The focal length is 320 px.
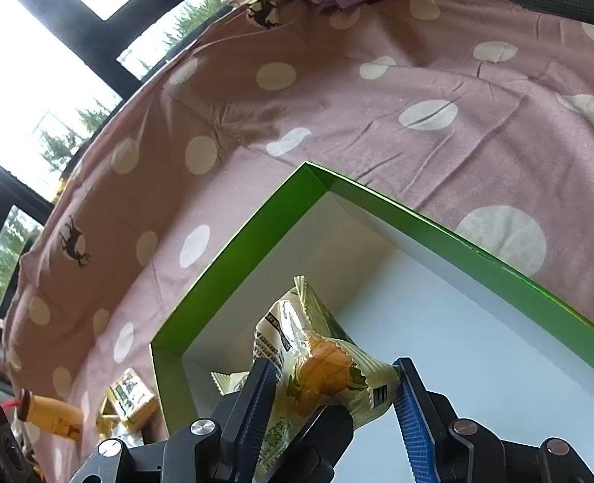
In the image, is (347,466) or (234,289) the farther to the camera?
(234,289)

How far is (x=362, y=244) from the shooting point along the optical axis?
25.7 cm

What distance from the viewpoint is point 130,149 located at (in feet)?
1.812

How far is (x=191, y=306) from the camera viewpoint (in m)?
0.258

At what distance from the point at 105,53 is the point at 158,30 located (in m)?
0.232

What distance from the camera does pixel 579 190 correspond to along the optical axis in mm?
170

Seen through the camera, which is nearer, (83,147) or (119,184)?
(119,184)

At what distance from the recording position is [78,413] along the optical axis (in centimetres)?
44.9

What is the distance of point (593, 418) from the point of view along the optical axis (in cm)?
9.2

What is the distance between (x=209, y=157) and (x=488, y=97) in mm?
431

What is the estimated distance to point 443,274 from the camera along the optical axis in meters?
0.195

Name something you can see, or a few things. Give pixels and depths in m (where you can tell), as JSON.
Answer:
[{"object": "box", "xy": [491, 253]}, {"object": "packet", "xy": [324, 380], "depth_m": 0.097}]

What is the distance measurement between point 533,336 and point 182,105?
60.4 centimetres

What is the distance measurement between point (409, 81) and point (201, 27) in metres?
1.139

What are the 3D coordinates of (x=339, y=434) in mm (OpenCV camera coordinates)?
(13, 63, 93)

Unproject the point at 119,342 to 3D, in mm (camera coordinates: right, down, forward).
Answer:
(-299, 156, 463)

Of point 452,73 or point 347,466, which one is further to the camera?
point 452,73

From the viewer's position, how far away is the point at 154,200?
22.20 inches
